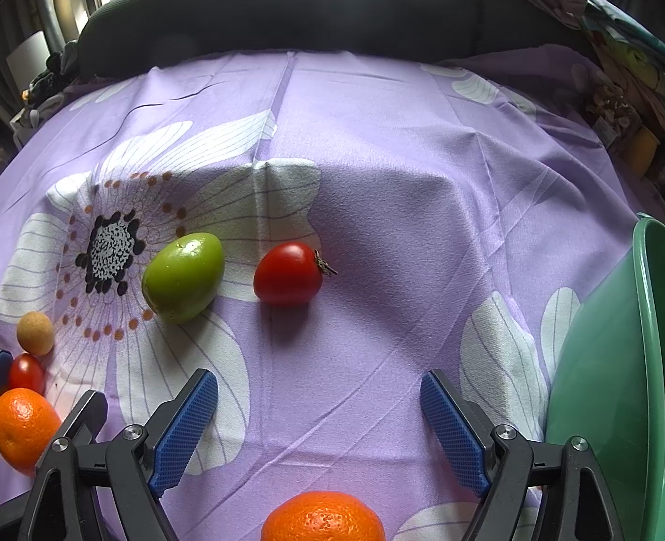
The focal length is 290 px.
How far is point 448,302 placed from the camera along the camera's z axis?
0.363ft

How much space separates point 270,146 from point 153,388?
0.450 feet

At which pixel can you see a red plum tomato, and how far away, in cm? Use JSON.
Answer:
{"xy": [289, 274], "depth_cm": 11.7}

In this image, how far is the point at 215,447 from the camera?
9.5 cm

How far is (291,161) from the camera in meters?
0.139

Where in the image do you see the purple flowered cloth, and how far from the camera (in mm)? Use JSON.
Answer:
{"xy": [393, 161], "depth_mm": 145}

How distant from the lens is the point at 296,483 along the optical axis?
3.54 inches

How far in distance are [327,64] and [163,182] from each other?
10.44 inches

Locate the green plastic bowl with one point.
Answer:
(629, 396)

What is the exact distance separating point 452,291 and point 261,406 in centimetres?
9.1

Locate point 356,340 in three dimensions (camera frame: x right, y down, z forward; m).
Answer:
(0.010, 0.029, 0.120)

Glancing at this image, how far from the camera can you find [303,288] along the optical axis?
118mm

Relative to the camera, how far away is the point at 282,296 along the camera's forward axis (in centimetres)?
12.0

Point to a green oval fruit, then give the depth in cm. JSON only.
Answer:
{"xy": [183, 278], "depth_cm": 10.7}

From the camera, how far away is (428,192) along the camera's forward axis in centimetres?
13.6

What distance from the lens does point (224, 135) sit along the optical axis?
164mm

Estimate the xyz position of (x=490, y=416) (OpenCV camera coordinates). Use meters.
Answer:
(0.057, 0.050, 0.082)

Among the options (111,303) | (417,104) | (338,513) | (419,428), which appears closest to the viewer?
(338,513)

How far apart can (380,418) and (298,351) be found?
44 mm

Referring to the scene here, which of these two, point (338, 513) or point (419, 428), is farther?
point (419, 428)

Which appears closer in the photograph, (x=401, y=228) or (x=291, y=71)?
(x=401, y=228)
